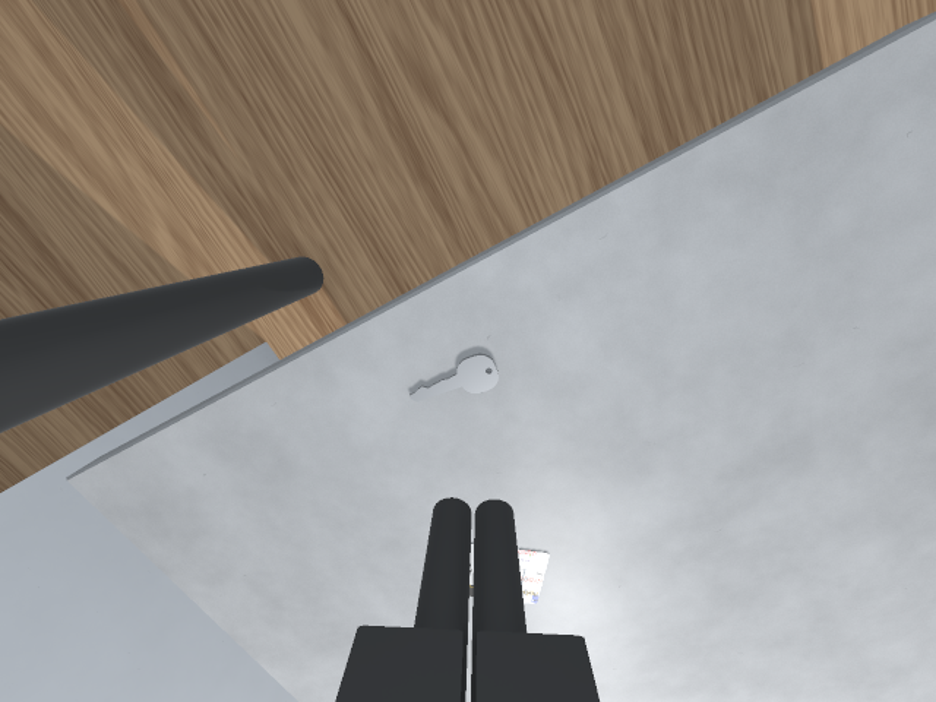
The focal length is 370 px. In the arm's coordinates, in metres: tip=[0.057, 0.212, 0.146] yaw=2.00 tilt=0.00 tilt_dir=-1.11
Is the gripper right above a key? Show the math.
Key: pixel (464, 378)
Going straight down, the gripper lands at: (477, 388)
Error right in the picture ≈ -0.008 m
Error up in the picture ≈ 0.007 m
Picture right, in the arm's axes = (cos(yaw), sin(yaw)) = (cos(2.00), sin(2.00)) = (-0.416, 0.909)
Picture up, in the arm's axes = (-sin(yaw), cos(yaw)) = (-0.909, -0.416)
Move = error right · picture right + error up · picture up = -0.008 · (-0.416, 0.909) + 0.007 · (-0.909, -0.416) = (-0.003, -0.010) m
Goal = tip + move = (0.057, 0.212) + (-0.003, -0.010) = (0.054, 0.202) m
Length of the move = √((-0.003)² + (-0.010)²) = 0.010 m
Lined up (within 0.02 m)? 0.010 < 0.02, so yes
